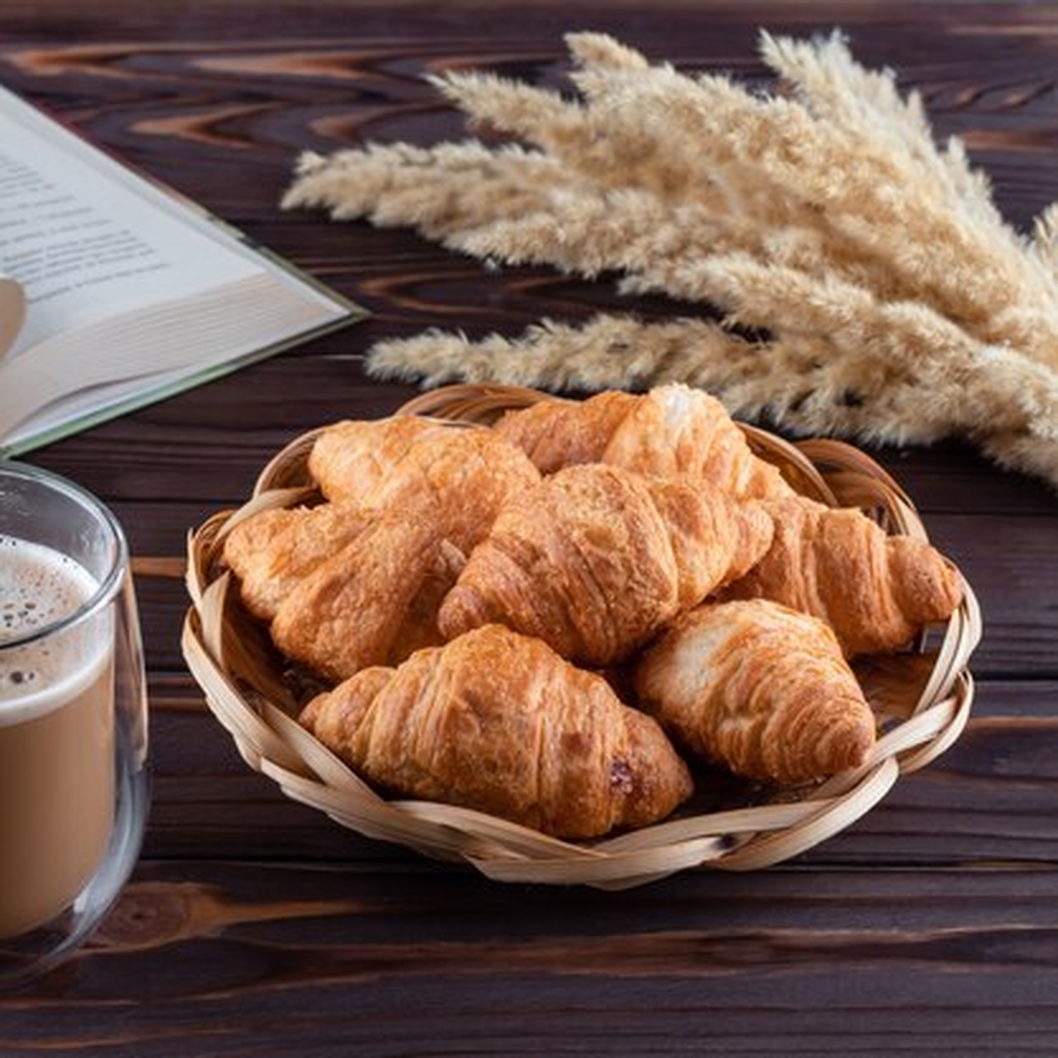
Question: Report the point-to-point distance between the wicker basket at pixel (518, 851) and the baked croissant at pixel (506, 737). (in metres)
Answer: roughly 0.028 meters

Question: Camera-wise, the wicker basket or pixel (975, 531), which is closer?
Answer: The wicker basket is nearer.

Question: Is it more than 1.4 meters from the camera to the baked croissant at pixel (506, 737)?
Answer: no

Question: Is pixel (947, 237) farther from the camera than pixel (254, 531), or is it the other way around?
Answer: My answer is pixel (947, 237).

Question: Let me know the depth of pixel (998, 627). (in metres)
Answer: Close to 0.910 meters.

Question: How far from pixel (947, 237) is pixel (975, 531), in metres?
Answer: Just about 0.100 meters.

Question: How far is pixel (254, 531) from pixel (998, 627), in metres?
Answer: Best guess: 0.228 meters.

